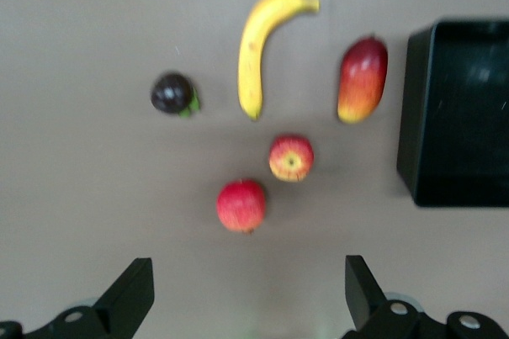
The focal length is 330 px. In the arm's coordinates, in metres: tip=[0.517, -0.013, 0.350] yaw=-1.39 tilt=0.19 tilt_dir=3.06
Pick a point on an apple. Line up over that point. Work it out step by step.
Apple: at (290, 153)
Going straight down, the gripper lands at: (276, 118)
Gap right in the picture ≈ 0.022 m
Gap up in the picture ≈ -0.037 m
Picture right, in the arm's axes = (cos(yaw), sin(yaw)) = (cos(-1.39), sin(-1.39)) = (0.180, -0.984)
Picture up, in the arm's axes = (-sin(yaw), cos(yaw)) = (0.984, 0.180)
Move = gap right × picture right + gap up × picture up = 0.022 × (0.180, -0.984) + (-0.037) × (0.984, 0.180) = (-0.032, -0.028) m
Goal = tip + move = (0.517, -0.013) + (-0.032, -0.028) = (0.485, -0.041) m
Distance to move = √((-0.032)² + (-0.028)²) = 0.043 m
Lined up before moving (within 0.02 m)? 0.043 ≥ 0.02, so no
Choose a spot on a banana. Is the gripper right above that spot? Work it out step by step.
Banana: at (279, 6)
Going straight down, the gripper lands at: (276, 118)
Gap right in the picture ≈ 0.008 m
Gap up in the picture ≈ 0.160 m
Picture right, in the arm's axes = (cos(yaw), sin(yaw)) = (cos(-1.39), sin(-1.39)) = (0.180, -0.984)
Picture up, in the arm's axes = (-sin(yaw), cos(yaw)) = (0.984, 0.180)
Move = gap right × picture right + gap up × picture up = 0.008 × (0.180, -0.984) + 0.160 × (0.984, 0.180) = (0.159, 0.021) m
Goal = tip + move = (0.517, -0.013) + (0.159, 0.021) = (0.676, 0.008) m
Distance to move = √(0.159² + 0.021²) = 0.160 m
Lined up (within 0.02 m)? 0.160 ≥ 0.02, so no
